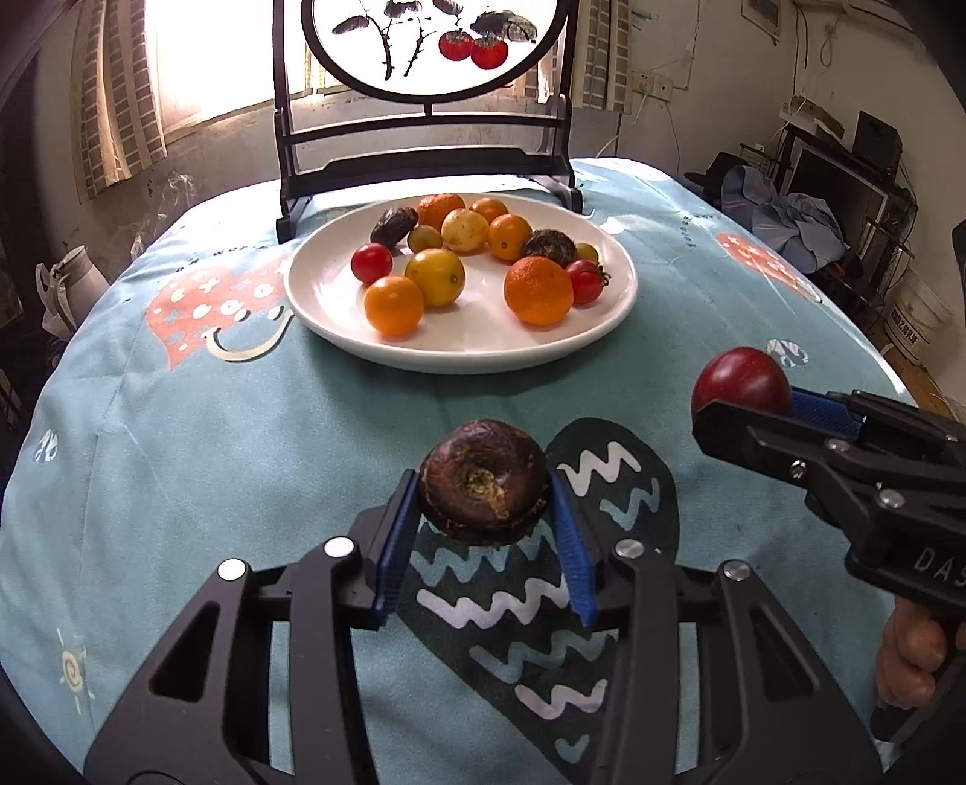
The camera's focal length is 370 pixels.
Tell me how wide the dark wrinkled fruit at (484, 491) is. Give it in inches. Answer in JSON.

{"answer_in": 1.6}

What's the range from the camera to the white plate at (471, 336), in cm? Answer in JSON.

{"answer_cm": 22.5}

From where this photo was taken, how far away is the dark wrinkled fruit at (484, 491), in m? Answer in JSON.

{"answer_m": 0.107}

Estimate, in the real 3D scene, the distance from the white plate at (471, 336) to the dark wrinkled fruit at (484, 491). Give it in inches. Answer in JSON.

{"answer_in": 5.2}

